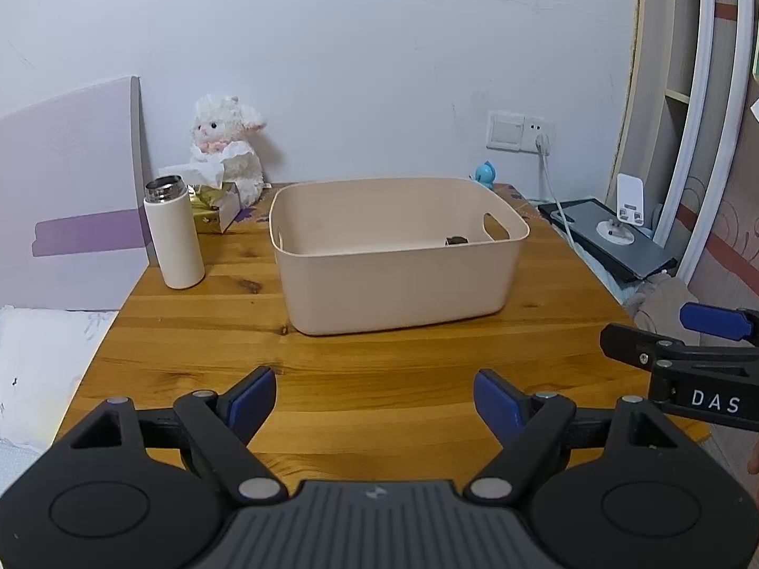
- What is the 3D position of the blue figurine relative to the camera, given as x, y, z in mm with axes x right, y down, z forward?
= [229, -227, 806]
